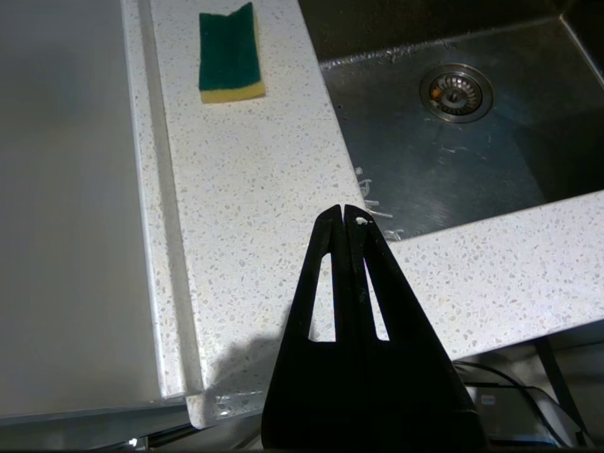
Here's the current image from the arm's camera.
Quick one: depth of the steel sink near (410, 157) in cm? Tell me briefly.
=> Roughly 63.0 centimetres from the viewpoint.
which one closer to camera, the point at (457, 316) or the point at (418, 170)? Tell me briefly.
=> Looks like the point at (457, 316).
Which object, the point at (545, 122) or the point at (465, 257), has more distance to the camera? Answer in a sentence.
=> The point at (545, 122), it's more distant.
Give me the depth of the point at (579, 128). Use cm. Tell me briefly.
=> Close to 62.8 centimetres.
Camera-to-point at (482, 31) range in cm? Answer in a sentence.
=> That's 71.6 centimetres.
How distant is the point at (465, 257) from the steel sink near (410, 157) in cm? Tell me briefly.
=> Close to 32.8 centimetres.
